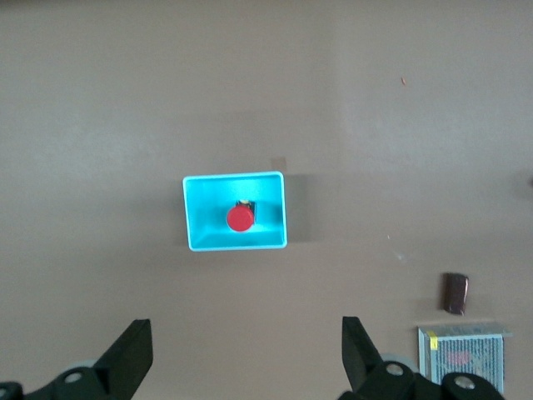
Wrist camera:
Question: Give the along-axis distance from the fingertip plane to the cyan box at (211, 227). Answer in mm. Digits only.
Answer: 376

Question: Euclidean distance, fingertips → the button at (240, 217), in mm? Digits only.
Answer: 295

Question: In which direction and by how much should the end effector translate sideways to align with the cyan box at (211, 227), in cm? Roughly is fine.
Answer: left 9

